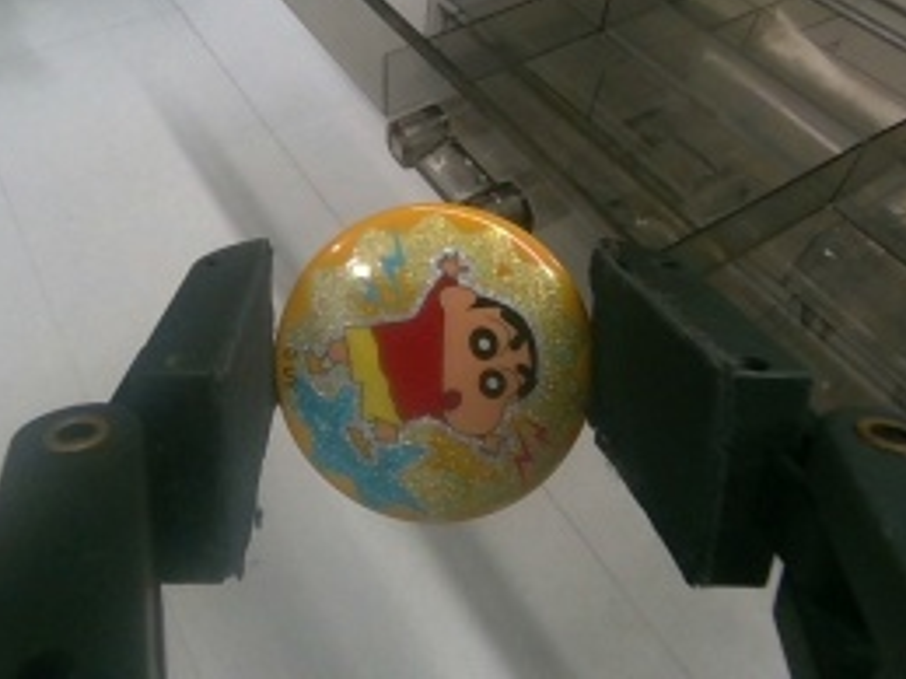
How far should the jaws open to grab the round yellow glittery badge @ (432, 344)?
0.037 metres.
